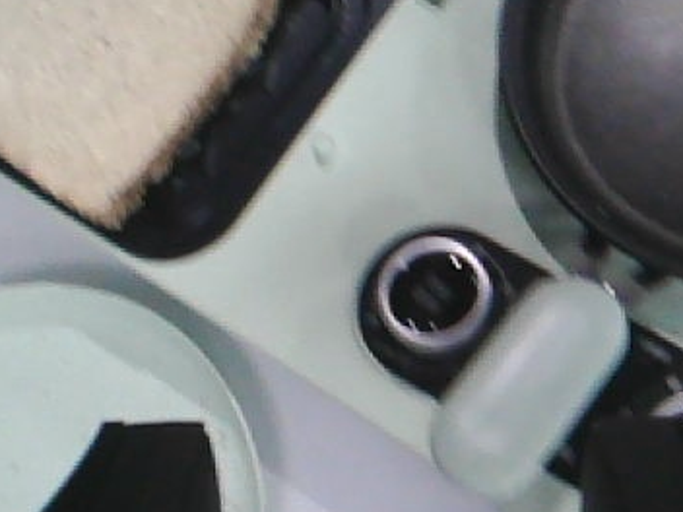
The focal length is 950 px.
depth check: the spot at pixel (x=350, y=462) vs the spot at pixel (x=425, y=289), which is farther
the spot at pixel (x=350, y=462)

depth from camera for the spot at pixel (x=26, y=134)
316 mm

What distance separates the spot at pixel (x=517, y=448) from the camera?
231 mm

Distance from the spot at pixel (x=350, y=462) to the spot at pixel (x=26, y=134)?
155 mm

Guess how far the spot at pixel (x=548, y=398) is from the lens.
234 mm

